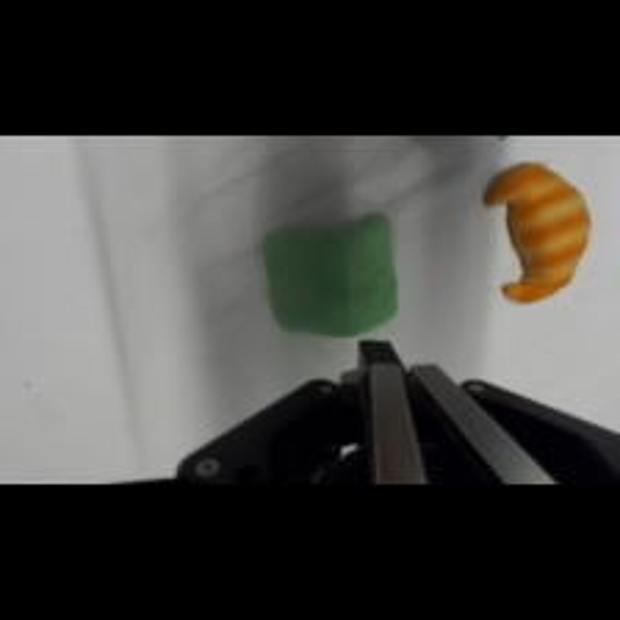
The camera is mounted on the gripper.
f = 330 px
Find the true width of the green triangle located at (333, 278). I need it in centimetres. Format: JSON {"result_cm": 9.9}
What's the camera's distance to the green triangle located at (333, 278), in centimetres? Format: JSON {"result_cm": 23.4}
